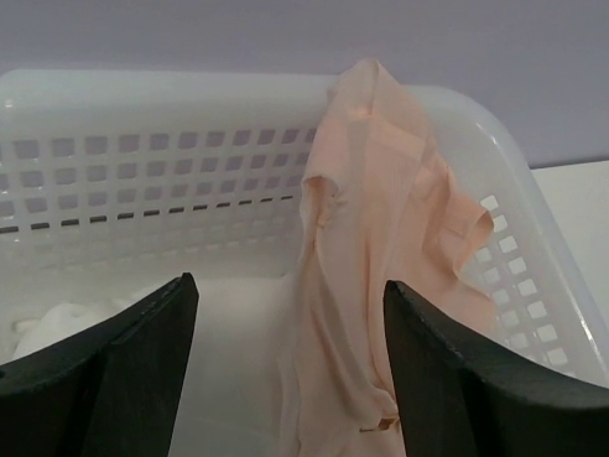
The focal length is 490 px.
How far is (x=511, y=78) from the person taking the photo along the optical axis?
24.1cm

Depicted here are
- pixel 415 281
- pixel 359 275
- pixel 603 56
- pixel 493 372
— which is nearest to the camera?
pixel 493 372

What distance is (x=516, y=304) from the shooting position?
0.21 metres

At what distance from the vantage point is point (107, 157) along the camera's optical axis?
16.3 cm

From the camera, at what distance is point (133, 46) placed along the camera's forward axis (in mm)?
145

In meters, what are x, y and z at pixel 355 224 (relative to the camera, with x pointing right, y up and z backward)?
(0.018, 0.001, -0.175)

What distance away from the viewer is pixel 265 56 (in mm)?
168

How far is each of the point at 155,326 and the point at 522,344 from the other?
0.552ft

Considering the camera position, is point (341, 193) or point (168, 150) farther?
point (168, 150)

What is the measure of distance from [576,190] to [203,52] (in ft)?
1.19

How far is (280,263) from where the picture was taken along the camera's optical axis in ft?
0.85

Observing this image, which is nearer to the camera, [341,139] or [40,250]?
[341,139]

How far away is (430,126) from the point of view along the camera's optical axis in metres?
0.21

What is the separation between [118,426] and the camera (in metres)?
0.09

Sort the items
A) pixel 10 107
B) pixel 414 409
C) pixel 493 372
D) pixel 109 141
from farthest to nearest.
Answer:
pixel 109 141 > pixel 10 107 > pixel 414 409 > pixel 493 372

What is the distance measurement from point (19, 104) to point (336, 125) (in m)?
0.09

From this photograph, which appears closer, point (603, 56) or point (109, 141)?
point (109, 141)

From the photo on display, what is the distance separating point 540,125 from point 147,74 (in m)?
0.26

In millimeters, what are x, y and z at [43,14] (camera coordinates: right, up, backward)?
(-68, 56, -126)

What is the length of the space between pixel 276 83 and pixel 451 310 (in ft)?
0.42

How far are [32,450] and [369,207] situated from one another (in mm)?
140

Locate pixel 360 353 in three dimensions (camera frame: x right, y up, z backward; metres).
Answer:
(0.021, -0.047, -0.183)

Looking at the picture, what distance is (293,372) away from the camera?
0.531 ft
